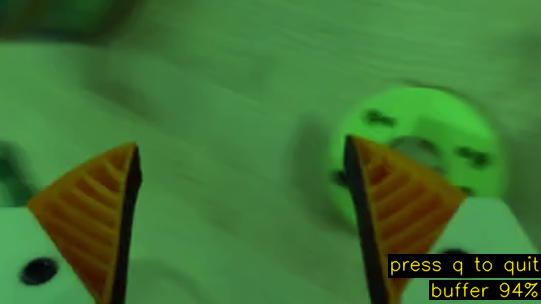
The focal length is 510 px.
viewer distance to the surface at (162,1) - 0.370 metres
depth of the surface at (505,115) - 0.274 metres
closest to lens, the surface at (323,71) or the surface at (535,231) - the surface at (535,231)
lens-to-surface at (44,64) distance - 0.427 metres
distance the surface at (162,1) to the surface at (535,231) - 0.282 metres
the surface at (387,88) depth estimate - 0.299 metres
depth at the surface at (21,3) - 0.295 metres
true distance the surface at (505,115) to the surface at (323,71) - 0.104 metres
